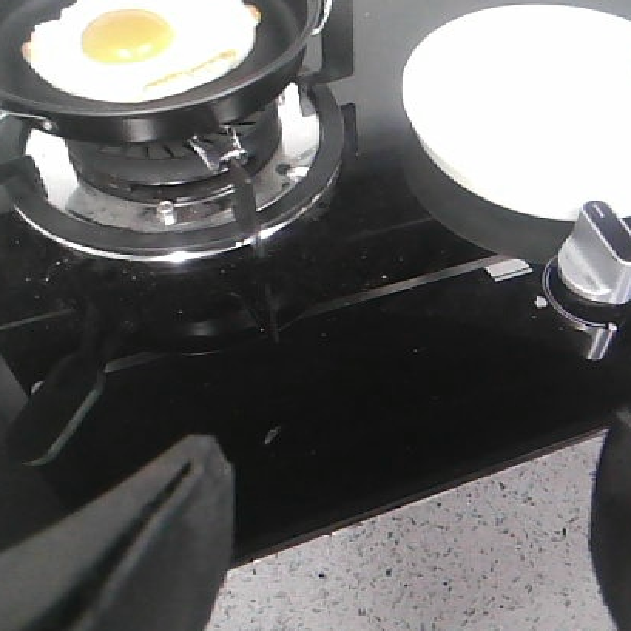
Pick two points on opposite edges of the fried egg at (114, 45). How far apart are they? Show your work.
Real size: about 10.3 cm
Edge pixels: (23, 45), (252, 45)
Apparent size = 252 - 23 = 229 px
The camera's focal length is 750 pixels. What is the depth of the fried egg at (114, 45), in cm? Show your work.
Distance = focal length * real size / apparent size = 750 * 10.3 / 229 = 33.7 cm
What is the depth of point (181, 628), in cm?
9.6
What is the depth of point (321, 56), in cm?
42.4
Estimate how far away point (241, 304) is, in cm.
35.1
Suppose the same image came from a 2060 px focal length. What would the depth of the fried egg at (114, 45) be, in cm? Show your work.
Distance = focal length * real size / apparent size = 2060 * 10.3 / 229 = 92.7 cm
